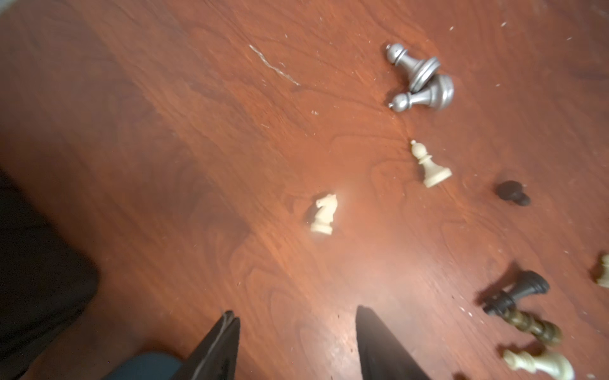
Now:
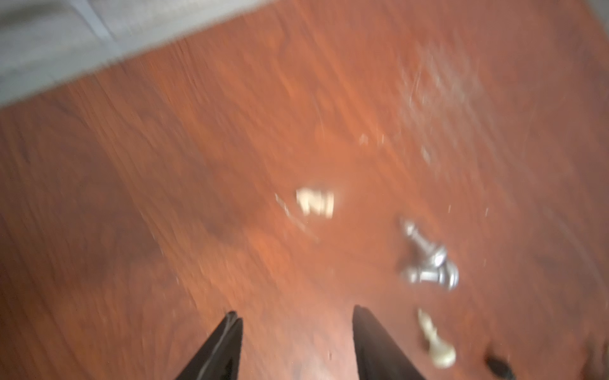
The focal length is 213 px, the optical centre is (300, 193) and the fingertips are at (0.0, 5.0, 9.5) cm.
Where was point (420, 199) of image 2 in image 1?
[413, 25]
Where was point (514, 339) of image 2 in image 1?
[533, 166]
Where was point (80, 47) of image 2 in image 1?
out of view
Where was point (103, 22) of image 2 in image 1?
out of view
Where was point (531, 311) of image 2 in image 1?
[560, 135]
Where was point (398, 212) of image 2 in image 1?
[385, 42]
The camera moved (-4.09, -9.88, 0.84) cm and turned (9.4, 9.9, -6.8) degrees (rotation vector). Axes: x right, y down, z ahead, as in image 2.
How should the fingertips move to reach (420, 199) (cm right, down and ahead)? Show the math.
Match in image 1: (413, 25)
Lens distortion: small, but non-square pixels can throw off triangulation
Depth by eye ≈ 20.9 cm
Right of the camera = (x − centre x) × depth / focal length = (420 − 300) × 20.9 / 213 = 11.8 cm
Down from the camera = (y − centre y) × depth / focal length = (199 − 193) × 20.9 / 213 = 0.6 cm
From the fingertips = (right, down, depth) − fingertips = (11.8, 0.6, 20.9) − (0.0, 5.0, 9.5) = (11.8, -4.4, 11.4) cm
Would closing now pinch that exact spot? no
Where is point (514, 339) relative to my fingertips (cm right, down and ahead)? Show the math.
Match in image 1: (533, 166)
Lens distortion: small, but non-square pixels can throw off triangulation
Depth by eye ≈ 20.3 cm
Right of the camera ≈ 20.4 cm
Down from the camera ≈ 13.1 cm
From the fingertips = (right, down, depth) − fingertips = (20.4, 13.1, 20.3) − (0.0, 5.0, 9.5) = (20.4, 8.1, 10.8) cm
Would closing now pinch that exact spot? no
